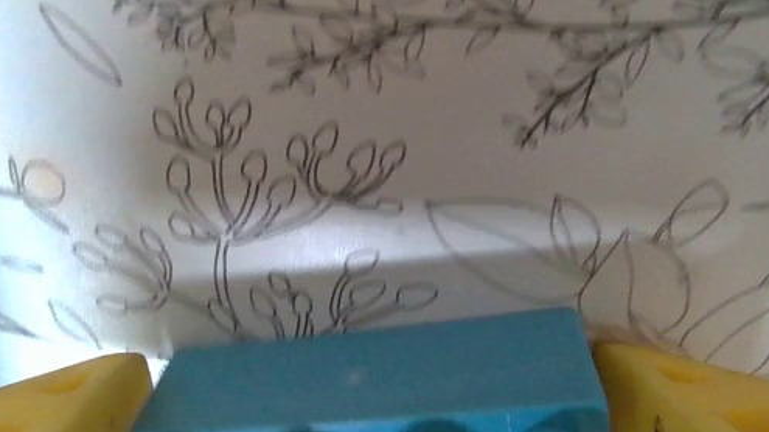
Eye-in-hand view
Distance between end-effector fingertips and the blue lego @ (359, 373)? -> 0.3 in.
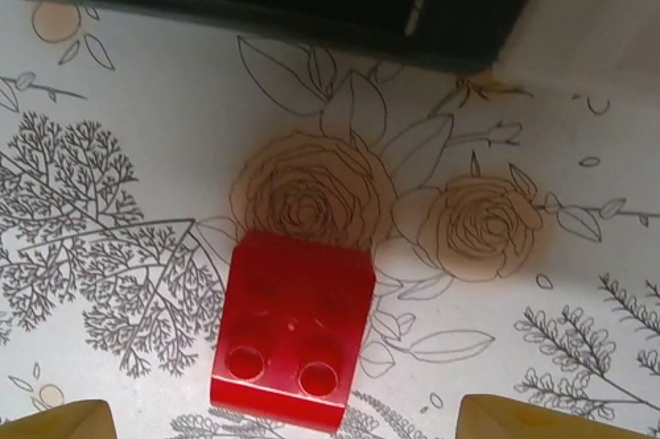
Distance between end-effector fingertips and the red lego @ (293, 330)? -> 0.9 in.
